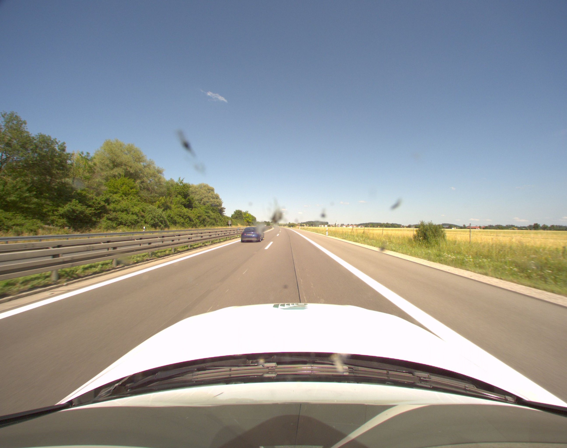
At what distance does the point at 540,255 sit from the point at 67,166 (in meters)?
38.1

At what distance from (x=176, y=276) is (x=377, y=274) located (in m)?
6.12

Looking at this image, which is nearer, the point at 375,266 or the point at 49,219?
the point at 375,266

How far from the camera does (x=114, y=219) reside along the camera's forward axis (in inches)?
1207

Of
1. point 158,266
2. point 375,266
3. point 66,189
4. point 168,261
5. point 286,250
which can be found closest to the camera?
point 375,266

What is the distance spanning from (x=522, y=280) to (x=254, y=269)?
7.79 meters

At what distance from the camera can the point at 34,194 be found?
68.1ft

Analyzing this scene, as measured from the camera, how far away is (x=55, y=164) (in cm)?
2283

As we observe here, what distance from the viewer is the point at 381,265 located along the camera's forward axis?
7.81m

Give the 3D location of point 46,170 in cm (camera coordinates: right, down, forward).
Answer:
(-2553, -545, 2250)

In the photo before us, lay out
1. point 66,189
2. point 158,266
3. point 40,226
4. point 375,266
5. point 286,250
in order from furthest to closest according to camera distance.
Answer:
point 66,189 > point 40,226 > point 286,250 > point 158,266 > point 375,266

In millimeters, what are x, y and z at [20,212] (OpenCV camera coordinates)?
(-25253, -992, 20025)

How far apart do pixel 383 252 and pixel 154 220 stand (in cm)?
4033

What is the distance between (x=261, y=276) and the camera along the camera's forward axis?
6.35 metres

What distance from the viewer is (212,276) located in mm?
6442

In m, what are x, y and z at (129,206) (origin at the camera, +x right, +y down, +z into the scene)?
(-25.53, -2.65, 34.21)

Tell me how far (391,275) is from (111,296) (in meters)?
7.20

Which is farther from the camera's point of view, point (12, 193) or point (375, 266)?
point (12, 193)

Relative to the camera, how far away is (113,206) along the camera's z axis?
32.6 m

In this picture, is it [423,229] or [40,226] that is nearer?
[423,229]

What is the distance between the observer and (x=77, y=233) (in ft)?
77.8

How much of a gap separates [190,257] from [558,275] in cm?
1270

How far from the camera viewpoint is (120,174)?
40.6 meters
